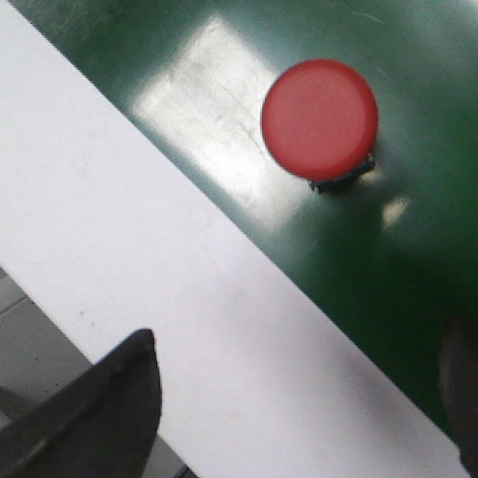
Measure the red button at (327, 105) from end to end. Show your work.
True span ≈ 3.3 cm
Edge pixels: (294, 172), (347, 66)
Span in pixels = √((347 - 294)² + (172 - 66)²) = 119 px
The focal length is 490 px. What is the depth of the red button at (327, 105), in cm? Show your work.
Distance = focal length · true span / span in pixels = 490 · 3.3 / 119 = 13.6 cm
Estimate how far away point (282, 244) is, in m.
0.234
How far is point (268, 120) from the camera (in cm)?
14.1
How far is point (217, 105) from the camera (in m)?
0.234
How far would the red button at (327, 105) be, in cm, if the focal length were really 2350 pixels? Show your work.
Distance = focal length · true span / span in pixels = 2350 · 3.3 / 119 = 65.2 cm
